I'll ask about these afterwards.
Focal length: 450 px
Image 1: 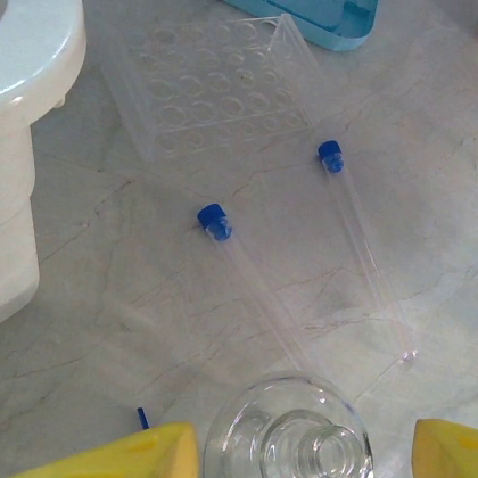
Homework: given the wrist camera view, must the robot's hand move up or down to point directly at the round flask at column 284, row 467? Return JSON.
{"answer": "down"}
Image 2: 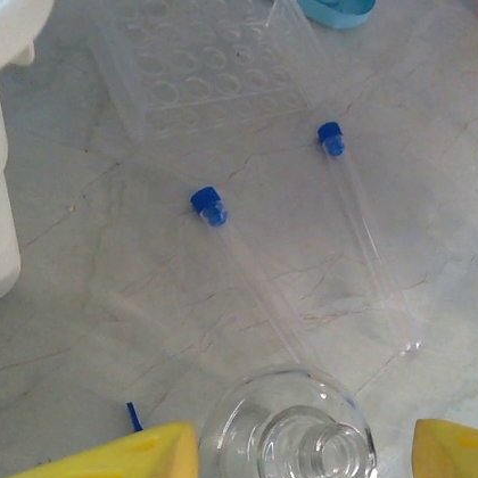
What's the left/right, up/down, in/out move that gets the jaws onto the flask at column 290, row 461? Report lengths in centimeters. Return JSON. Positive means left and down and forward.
{"left_cm": 0.5, "down_cm": 10.4, "forward_cm": 8.7}
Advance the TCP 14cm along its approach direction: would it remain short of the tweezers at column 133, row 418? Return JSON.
{"answer": false}
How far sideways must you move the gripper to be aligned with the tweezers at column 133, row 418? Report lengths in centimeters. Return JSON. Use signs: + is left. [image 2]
{"left_cm": 7.9}
